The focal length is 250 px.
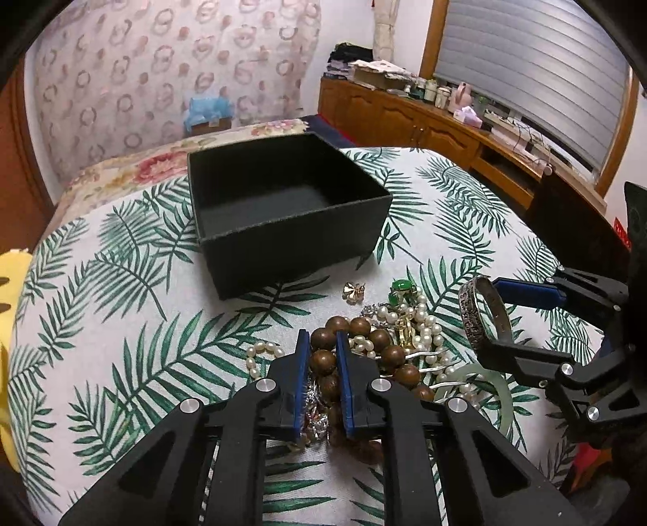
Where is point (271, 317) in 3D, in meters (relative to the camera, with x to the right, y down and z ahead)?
(-0.034, 0.027, 0.157)

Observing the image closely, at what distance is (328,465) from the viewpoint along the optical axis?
10.3 cm

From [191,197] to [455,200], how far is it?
308 millimetres

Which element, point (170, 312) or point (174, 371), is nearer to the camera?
point (174, 371)

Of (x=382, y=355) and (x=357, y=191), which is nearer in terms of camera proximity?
(x=382, y=355)

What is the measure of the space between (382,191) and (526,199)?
1.16 m

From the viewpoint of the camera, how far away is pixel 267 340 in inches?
5.77

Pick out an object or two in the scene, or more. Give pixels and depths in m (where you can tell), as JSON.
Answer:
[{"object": "gold flower earring", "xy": [352, 291], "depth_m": 0.173}, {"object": "green-stone ring", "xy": [400, 287]}, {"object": "wooden sideboard", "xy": [425, 120], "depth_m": 1.141}, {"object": "brown wooden bead bracelet", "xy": [321, 360]}, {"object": "floral bedcover", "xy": [160, 162], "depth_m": 0.849}, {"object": "open black box", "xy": [284, 243], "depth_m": 0.145}]

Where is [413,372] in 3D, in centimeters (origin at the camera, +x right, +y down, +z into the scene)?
(4.6, 5.0, 11.5)

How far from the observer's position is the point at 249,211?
219mm

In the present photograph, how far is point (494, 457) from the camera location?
0.04 meters

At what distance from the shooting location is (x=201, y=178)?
19.5cm

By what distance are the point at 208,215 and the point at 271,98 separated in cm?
199.9

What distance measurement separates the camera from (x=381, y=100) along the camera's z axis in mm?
1324

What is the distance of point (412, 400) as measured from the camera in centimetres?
6.7

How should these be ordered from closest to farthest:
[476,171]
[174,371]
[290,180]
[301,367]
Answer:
[301,367] < [174,371] < [290,180] < [476,171]

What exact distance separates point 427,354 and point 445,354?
0.02m

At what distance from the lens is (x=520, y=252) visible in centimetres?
24.4
